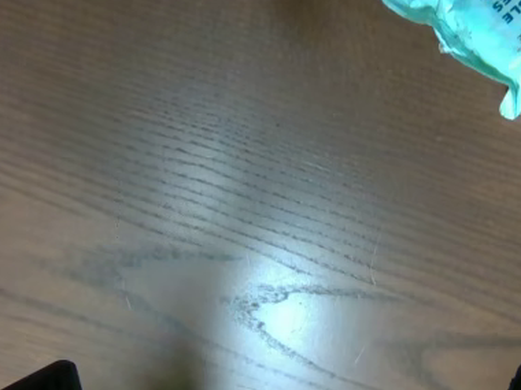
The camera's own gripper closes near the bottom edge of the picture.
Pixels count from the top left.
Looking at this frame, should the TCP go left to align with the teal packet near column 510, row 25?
no
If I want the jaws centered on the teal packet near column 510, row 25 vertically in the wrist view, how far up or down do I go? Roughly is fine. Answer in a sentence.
Shift 7 cm up to line up.
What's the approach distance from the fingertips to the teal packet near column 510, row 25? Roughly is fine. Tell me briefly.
Something like 12 cm.
